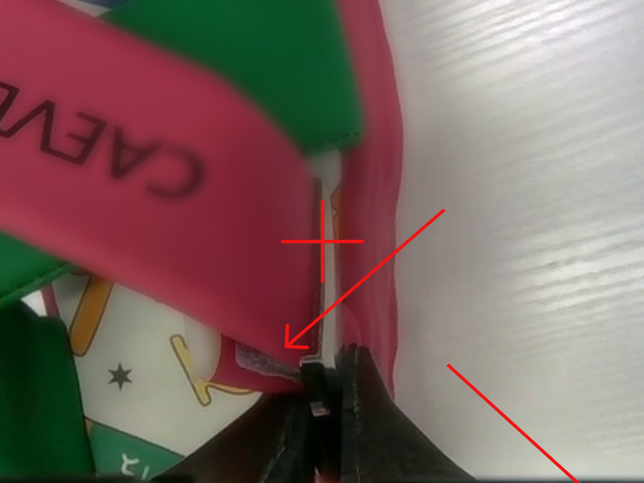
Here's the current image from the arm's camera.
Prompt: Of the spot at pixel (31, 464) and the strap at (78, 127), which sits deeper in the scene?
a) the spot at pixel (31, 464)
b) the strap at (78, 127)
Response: a) the spot at pixel (31, 464)

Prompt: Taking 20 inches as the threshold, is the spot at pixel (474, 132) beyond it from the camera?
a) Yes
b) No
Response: b) No

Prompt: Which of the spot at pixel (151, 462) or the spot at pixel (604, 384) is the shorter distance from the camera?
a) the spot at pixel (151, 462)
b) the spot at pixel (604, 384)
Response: a) the spot at pixel (151, 462)

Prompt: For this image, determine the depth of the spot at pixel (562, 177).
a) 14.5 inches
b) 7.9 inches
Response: b) 7.9 inches

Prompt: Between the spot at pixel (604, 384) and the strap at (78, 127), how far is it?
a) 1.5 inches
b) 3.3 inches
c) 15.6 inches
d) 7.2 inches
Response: d) 7.2 inches

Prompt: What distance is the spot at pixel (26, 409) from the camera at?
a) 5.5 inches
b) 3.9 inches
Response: a) 5.5 inches

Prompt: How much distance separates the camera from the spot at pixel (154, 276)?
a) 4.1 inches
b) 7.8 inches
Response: a) 4.1 inches

